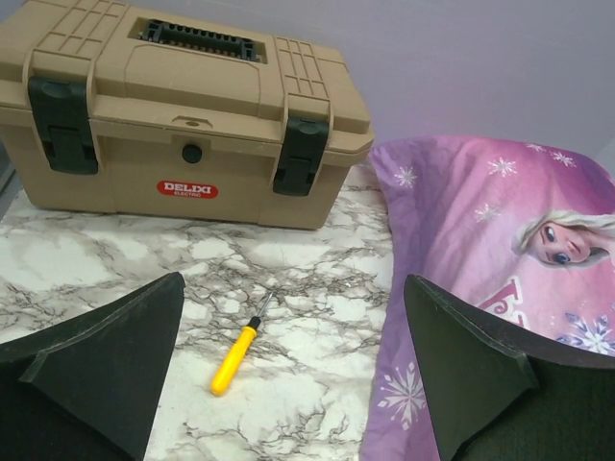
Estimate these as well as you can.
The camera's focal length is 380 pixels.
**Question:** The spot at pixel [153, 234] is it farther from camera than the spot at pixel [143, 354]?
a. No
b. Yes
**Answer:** b

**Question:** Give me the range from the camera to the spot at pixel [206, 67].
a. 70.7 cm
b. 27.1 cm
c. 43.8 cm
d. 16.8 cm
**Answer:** c

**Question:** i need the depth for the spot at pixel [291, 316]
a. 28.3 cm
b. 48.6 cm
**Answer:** b

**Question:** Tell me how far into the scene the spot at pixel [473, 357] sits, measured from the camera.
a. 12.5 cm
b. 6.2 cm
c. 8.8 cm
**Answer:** c

